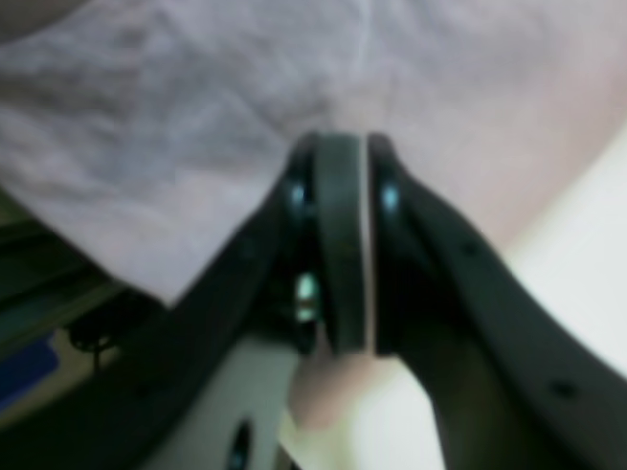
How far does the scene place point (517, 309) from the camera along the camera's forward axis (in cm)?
6.9

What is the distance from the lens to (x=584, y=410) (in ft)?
0.17

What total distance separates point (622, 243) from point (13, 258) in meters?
0.30

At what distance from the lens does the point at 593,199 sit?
204 millimetres

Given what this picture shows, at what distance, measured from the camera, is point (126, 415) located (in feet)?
0.19

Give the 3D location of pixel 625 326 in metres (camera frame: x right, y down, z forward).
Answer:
(0.127, 0.038, 0.205)

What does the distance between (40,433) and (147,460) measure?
0.01 m

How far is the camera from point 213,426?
6.6 centimetres

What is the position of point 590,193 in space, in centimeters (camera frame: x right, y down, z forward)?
(11.3, -1.7, 20.3)

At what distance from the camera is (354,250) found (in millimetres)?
94

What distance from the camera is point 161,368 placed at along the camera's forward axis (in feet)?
0.21

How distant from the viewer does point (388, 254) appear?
93mm

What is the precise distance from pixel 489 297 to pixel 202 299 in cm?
4.0

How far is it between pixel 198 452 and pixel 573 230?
0.619 ft

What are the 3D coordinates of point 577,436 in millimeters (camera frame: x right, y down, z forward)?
(26, 20, 50)

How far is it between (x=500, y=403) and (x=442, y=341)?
0.77 inches

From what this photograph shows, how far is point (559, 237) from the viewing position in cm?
20.7
